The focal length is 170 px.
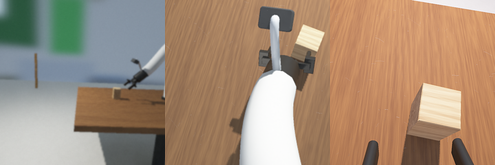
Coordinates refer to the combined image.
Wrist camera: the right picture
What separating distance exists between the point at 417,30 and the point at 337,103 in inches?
8.59

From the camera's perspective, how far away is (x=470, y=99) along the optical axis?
313 mm

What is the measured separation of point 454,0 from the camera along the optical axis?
1.440 m

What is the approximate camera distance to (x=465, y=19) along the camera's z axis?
0.413m

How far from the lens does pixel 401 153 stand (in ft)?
0.813

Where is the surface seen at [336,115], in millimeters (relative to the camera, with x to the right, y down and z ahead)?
(-115, 50, 254)

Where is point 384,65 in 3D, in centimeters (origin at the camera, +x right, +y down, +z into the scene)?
(-5.1, -3.0, 31.1)

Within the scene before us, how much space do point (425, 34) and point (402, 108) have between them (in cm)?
17.4

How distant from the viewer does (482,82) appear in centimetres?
33.5

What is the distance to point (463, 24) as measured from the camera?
40.3cm

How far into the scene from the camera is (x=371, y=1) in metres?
0.382

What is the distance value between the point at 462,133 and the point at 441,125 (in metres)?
0.103

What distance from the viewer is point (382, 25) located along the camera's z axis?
0.354m

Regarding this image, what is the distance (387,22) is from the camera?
361 millimetres

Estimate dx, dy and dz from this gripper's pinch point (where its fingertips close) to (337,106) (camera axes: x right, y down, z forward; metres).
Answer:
(-0.119, -0.025, 0.099)

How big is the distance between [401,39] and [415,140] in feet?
0.653

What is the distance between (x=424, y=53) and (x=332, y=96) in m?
0.186

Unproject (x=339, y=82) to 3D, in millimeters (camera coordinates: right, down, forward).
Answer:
(-121, 0, 279)

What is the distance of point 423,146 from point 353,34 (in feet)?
0.793
